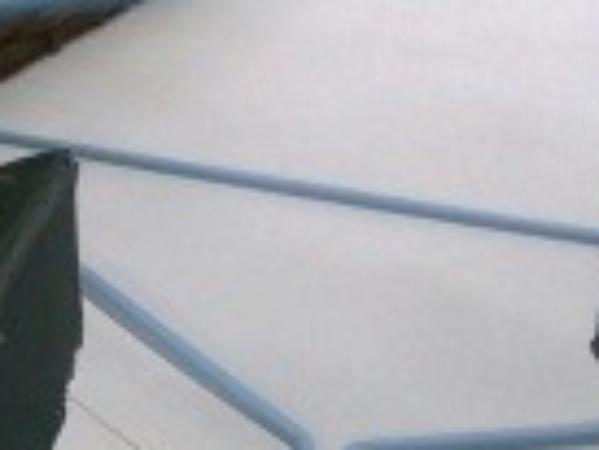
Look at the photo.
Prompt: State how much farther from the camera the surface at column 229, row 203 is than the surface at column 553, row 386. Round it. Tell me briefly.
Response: Something like 0.06 m.

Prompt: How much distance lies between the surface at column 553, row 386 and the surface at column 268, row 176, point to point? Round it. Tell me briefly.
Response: Just about 0.12 m.

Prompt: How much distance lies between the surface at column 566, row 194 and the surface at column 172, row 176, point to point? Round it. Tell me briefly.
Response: Roughly 0.14 m.

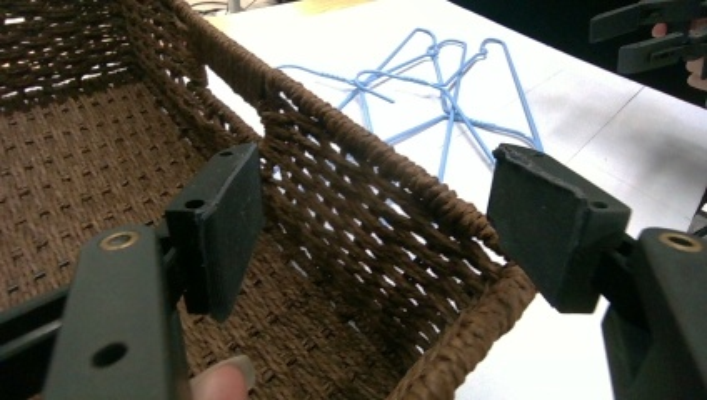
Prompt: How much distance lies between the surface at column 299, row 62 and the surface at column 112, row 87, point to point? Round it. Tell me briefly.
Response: Just about 0.19 m.

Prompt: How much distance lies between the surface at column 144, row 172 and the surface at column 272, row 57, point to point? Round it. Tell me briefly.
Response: Roughly 0.22 m.

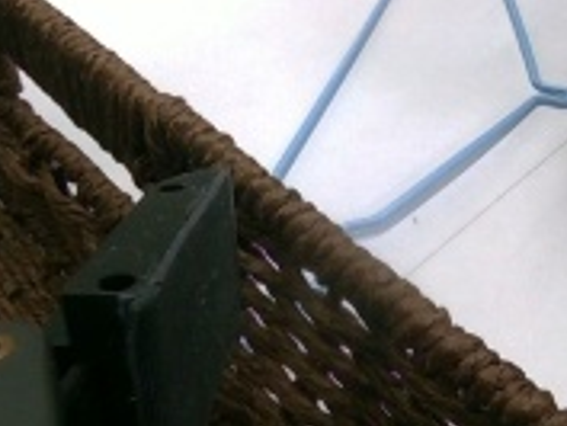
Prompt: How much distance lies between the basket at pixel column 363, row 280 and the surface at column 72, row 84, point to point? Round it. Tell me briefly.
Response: Just about 0.10 m.

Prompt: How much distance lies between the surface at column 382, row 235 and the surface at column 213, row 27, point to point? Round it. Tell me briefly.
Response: Roughly 0.16 m.

